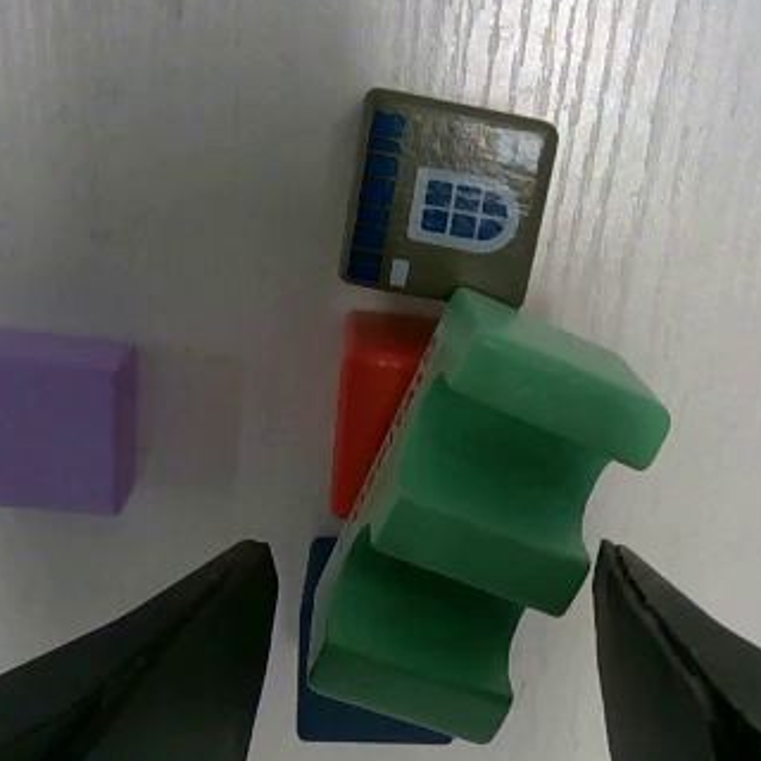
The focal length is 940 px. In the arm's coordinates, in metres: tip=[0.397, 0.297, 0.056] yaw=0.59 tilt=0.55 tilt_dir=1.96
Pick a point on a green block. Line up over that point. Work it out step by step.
Green block: at (462, 536)
Where the gripper would land: (432, 565)
Error right in the image ≈ 0.003 m
Error up in the image ≈ 0.014 m
Image right, in the arm's axes = (cos(yaw), sin(yaw)) = (cos(0.59), sin(0.59)) = (0.831, 0.556)
Image up, in the arm's axes = (-sin(yaw), cos(yaw)) = (-0.556, 0.831)
Move = error right · image right + error up · image up = 0.003 · (0.831, 0.556) + 0.014 · (-0.556, 0.831) = (-0.005, 0.013) m
Goal = tip + move = (0.397, 0.297) + (-0.005, 0.013) = (0.392, 0.310) m
Distance to move = √((-0.005)² + 0.013²) = 0.014 m
Lined up before the move (within 0.02 m)? 0.014 < 0.02, so yes
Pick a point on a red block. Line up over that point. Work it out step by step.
Red block: at (384, 346)
Where the gripper would land: (432, 565)
Error right in the image ≈ -0.006 m
Error up in the image ≈ 0.032 m
Image right, in the arm's axes = (cos(yaw), sin(yaw)) = (cos(0.59), sin(0.59)) = (0.831, 0.556)
Image up, in the arm's axes = (-sin(yaw), cos(yaw)) = (-0.556, 0.831)
Move = error right · image right + error up · image up = -0.006 · (0.831, 0.556) + 0.032 · (-0.556, 0.831) = (-0.023, 0.023) m
Goal = tip + move = (0.397, 0.297) + (-0.023, 0.023) = (0.374, 0.320) m
Distance to move = √((-0.023)² + 0.023²) = 0.033 m
Lined up before the move (within 0.02 m)? 0.033 ≥ 0.02, so no
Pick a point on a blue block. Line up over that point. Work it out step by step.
Blue block: at (324, 721)
Where the gripper would land: (432, 565)
Error right in the image ≈ -0.019 m
Error up in the image ≈ -0.038 m
Image right, in the arm's axes = (cos(yaw), sin(yaw)) = (cos(0.59), sin(0.59)) = (0.831, 0.556)
Image up, in the arm's axes = (-sin(yaw), cos(yaw)) = (-0.556, 0.831)
Move = error right · image right + error up · image up = -0.019 · (0.831, 0.556) + (-0.038) · (-0.556, 0.831) = (0.005, -0.042) m
Goal = tip + move = (0.397, 0.297) + (0.005, -0.042) = (0.402, 0.255) m
Distance to move = √(0.005² + (-0.042)²) = 0.042 m
Lined up before the move (within 0.02 m)? 0.042 ≥ 0.02, so no
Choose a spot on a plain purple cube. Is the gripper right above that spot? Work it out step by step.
Plain purple cube: at (39, 405)
Where the gripper would land: (432, 565)
Error right in the image ≈ -0.066 m
Error up in the image ≈ 0.020 m
Image right, in the arm's axes = (cos(yaw), sin(yaw)) = (cos(0.59), sin(0.59)) = (0.831, 0.556)
Image up, in the arm's axes = (-sin(yaw), cos(yaw)) = (-0.556, 0.831)
Move = error right · image right + error up · image up = -0.066 · (0.831, 0.556) + 0.020 · (-0.556, 0.831) = (-0.066, -0.020) m
Goal = tip + move = (0.397, 0.297) + (-0.066, -0.020) = (0.331, 0.277) m
Distance to move = √((-0.066)² + (-0.020)²) = 0.069 m
Lined up (within 0.02 m)? 0.069 ≥ 0.02, so no
